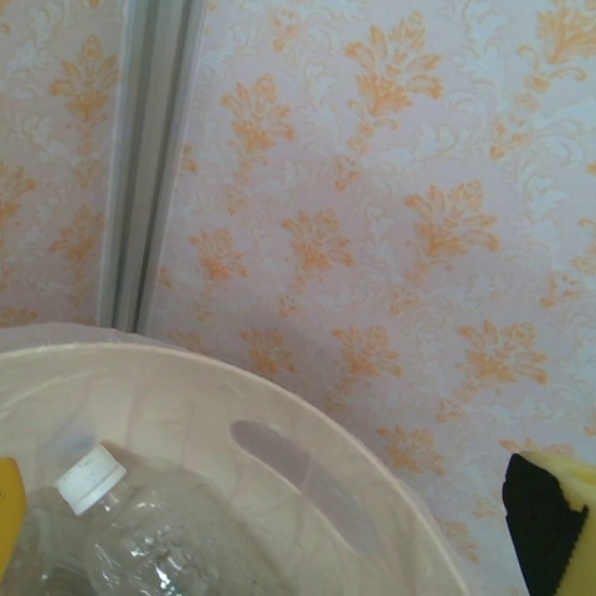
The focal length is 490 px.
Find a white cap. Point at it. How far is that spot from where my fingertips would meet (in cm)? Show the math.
Where the fingertips would meet: pixel (260, 479), depth: about 9.4 cm
White cap: pixel (93, 477), depth: about 24.6 cm
Ahead = object depth - fingertip depth = 24.6 - 9.4 = 15.2 cm
Right of the fingertips: about -8.3 cm
Down from the fingertips: about 5.5 cm
Distance = sqrt(ahead^2 + right^2 + down^2) = sqrt(15.2^2 + (-8.3)^2 + 5.5^2) = 18.2 cm
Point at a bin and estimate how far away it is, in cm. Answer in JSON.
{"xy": [30, 394], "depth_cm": 21.7}
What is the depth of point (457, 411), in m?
0.353
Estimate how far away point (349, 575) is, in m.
0.229
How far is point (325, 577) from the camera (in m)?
0.237
